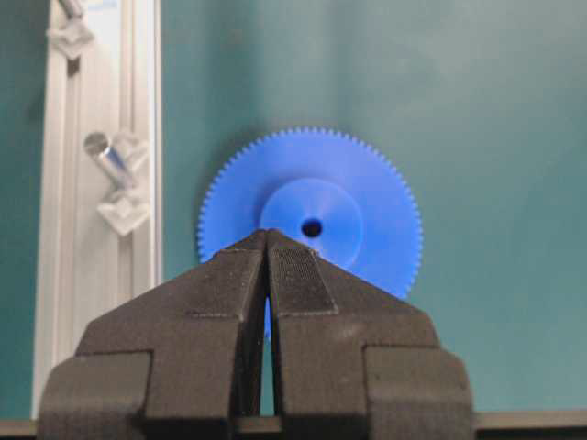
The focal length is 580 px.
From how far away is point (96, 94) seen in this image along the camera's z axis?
0.339 metres

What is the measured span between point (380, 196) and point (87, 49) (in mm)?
193

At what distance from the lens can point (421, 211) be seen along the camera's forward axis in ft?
1.137

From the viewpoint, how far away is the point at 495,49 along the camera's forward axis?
1.234ft

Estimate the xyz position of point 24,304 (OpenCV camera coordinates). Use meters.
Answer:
(-0.145, 0.050, 0.326)

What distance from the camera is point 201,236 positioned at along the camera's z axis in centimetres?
32.8

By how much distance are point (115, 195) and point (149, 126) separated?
0.148 ft

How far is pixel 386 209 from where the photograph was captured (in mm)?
333

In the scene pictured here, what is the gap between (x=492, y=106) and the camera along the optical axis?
0.365 m

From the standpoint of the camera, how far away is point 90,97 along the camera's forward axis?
1.108ft

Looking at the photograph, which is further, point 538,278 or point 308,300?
point 538,278

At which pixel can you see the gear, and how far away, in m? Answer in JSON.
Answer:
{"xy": [367, 215], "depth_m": 0.331}

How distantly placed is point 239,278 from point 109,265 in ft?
0.673

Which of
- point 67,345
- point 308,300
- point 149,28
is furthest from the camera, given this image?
point 149,28

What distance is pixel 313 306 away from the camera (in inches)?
4.01

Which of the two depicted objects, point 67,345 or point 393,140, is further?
point 393,140

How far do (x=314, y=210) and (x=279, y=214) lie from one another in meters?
0.019

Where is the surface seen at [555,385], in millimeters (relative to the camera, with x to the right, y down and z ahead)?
(151, 94, 322)
